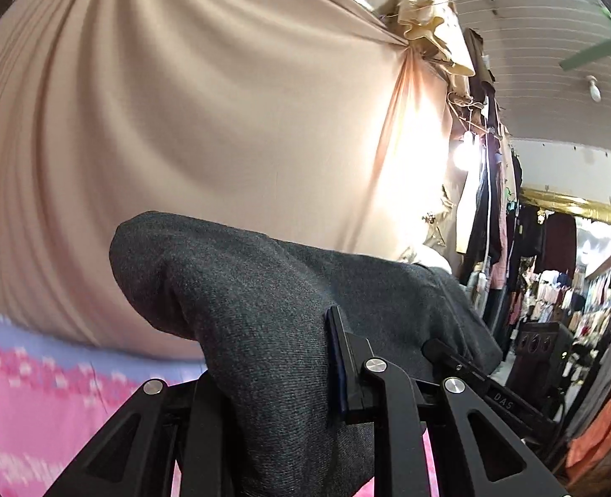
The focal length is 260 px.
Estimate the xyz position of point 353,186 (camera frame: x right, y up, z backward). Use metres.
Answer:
(0.132, 0.171, -0.695)

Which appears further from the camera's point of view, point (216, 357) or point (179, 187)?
point (179, 187)

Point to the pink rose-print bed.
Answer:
[32, 411]

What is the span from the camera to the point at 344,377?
74 millimetres

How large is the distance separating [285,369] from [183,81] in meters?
0.504

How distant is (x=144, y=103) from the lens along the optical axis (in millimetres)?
345

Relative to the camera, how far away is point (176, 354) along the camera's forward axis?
0.585m

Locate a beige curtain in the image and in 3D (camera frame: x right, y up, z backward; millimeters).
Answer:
[220,117], at (-163, 251, -434)

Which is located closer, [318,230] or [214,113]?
[214,113]

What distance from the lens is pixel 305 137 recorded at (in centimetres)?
56.0

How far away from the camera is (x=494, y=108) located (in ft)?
2.663

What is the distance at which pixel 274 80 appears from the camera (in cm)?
46.8

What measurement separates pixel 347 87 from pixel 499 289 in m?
0.924

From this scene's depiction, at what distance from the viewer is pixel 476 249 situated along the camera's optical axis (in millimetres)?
826

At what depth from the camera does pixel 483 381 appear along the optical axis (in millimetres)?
164

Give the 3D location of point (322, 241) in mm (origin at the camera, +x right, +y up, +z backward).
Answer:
(46, 19, -687)

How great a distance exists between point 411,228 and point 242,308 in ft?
3.112

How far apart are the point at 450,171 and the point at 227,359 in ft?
4.076

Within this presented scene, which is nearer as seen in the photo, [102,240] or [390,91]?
[102,240]

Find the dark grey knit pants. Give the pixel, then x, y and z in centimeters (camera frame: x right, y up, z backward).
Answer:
(271,314), at (-1.1, -2.2, -8.4)
